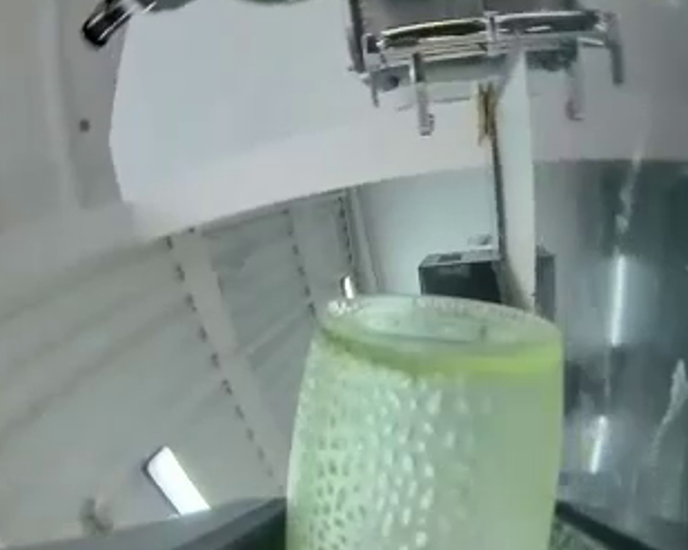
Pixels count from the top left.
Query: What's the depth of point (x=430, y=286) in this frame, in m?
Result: Depth: 1.87 m.
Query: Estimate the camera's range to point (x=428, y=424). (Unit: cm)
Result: Somewhere near 6 cm.
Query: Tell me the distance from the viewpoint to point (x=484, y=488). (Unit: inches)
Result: The camera is 2 in from point (x=484, y=488).
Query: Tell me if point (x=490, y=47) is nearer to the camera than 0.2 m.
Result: No
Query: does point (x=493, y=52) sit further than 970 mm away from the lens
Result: No
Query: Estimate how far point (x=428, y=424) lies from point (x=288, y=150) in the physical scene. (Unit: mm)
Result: 1644 mm
